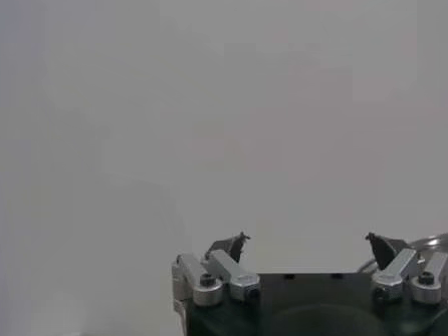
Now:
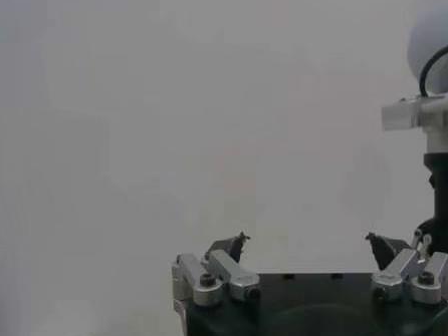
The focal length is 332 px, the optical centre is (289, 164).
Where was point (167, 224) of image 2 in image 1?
[156, 220]
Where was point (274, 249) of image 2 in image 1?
[263, 244]
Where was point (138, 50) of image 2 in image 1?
[125, 48]
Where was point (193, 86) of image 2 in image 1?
[181, 84]
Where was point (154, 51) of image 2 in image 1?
[141, 49]
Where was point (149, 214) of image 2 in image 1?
[138, 211]
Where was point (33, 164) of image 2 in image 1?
[21, 163]
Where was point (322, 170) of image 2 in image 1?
[309, 166]
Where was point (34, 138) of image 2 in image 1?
[21, 137]
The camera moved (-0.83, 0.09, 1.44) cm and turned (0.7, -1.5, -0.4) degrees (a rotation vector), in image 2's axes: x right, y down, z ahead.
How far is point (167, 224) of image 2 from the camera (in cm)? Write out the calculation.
Match in image 1: (156, 220)
Lens distortion: small
Without the rotation = (156, 220) rotated by (-0.7, 1.5, 0.4) degrees = (165, 223)
Shift in x = 165 - 167 = -2 px, too small to triangulate
Estimated depth ~ 68.9 cm
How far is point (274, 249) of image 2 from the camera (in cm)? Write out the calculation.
Match in image 1: (263, 244)
Lens distortion: small
Without the rotation = (263, 244) rotated by (-0.7, 1.5, 0.4) degrees = (271, 248)
Shift in x = 271 - 274 = -3 px, too small to triangulate
Estimated depth ~ 68.4 cm
